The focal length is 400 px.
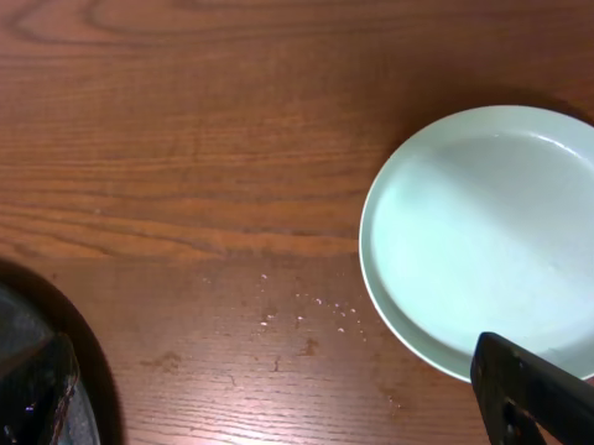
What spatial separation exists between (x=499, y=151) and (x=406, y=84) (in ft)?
0.290

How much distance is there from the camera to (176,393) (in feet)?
1.044

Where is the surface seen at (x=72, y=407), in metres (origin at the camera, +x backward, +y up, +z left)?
(-0.316, -0.153, 0.185)

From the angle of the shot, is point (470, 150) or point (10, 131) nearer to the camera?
point (470, 150)

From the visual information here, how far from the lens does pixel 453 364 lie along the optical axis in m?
0.281

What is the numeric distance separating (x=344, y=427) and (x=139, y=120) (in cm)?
30.9

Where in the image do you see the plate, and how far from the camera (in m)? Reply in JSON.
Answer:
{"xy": [519, 235], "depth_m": 0.296}

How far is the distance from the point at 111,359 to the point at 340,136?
268mm

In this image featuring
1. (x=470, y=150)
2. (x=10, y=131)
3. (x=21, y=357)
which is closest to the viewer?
(x=21, y=357)

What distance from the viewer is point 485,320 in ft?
0.957

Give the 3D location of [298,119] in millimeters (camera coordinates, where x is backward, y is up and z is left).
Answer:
(-337, 87, -1)

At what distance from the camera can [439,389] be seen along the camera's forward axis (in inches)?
11.59

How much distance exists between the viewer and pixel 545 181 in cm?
29.5

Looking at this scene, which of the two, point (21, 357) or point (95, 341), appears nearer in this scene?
point (21, 357)

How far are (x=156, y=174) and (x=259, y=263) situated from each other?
4.83 inches

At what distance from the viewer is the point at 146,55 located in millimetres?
365

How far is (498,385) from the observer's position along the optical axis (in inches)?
3.47

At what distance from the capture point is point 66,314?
0.340 meters
